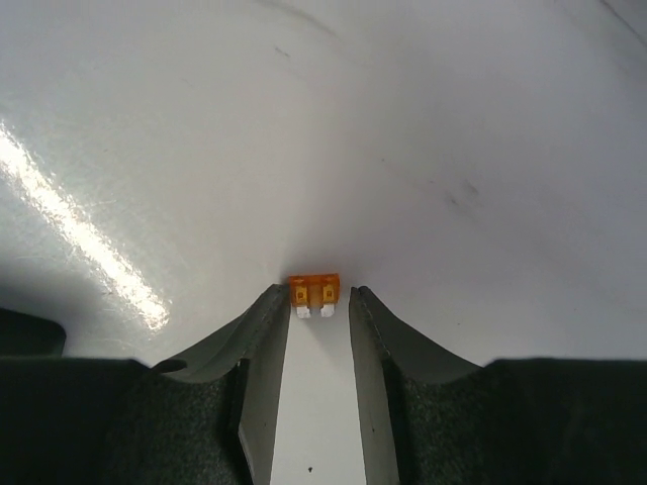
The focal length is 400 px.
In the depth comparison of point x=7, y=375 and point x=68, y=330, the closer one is point x=7, y=375.
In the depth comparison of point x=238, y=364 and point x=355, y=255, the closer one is point x=238, y=364.
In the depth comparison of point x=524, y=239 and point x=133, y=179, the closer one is point x=133, y=179.
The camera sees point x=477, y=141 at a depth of 134 mm.
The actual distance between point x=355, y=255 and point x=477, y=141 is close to 58 mm.
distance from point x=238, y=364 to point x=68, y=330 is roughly 109 mm
